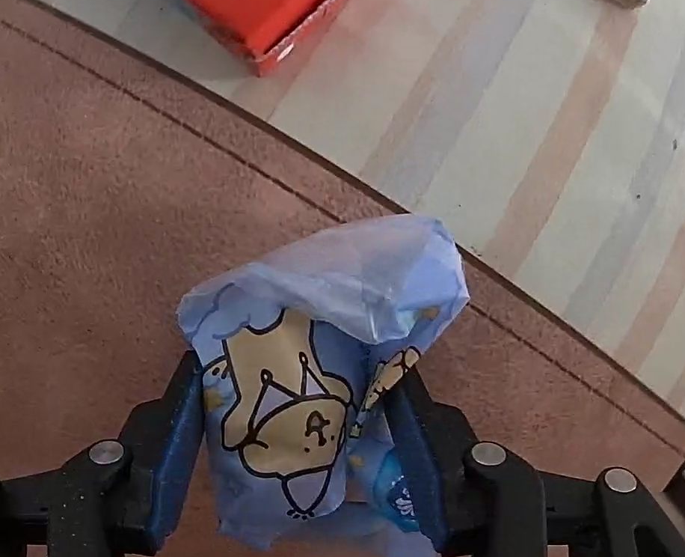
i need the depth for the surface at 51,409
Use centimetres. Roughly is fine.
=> That's 15 cm.
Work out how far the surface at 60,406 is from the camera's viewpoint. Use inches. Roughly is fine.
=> About 6 in from the camera.
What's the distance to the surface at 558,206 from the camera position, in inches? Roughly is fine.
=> The surface at 558,206 sits about 5 in away.
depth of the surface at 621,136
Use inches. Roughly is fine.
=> Close to 5 in.
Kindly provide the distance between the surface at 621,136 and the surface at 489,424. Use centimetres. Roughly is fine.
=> roughly 11 cm
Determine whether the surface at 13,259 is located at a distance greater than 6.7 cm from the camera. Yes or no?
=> Yes.
